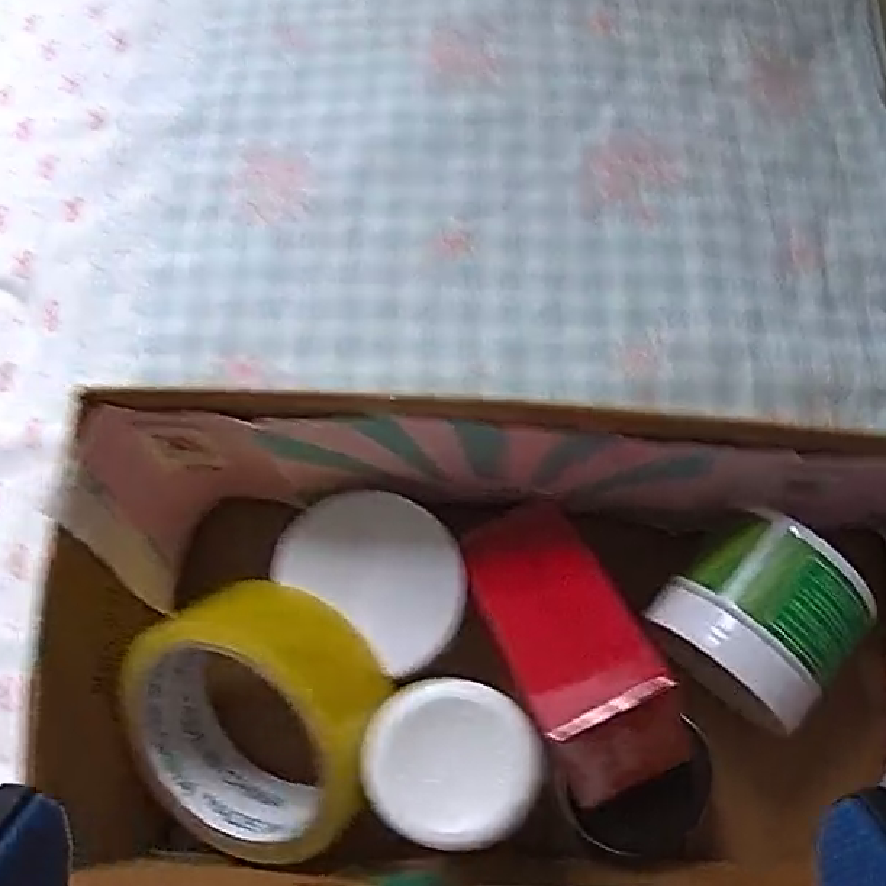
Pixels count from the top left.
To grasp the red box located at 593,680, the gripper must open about 0.043 meters.
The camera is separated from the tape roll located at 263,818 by 0.312 meters.
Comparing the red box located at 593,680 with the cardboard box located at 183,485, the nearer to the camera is the red box.
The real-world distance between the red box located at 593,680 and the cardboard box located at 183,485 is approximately 0.178 meters.
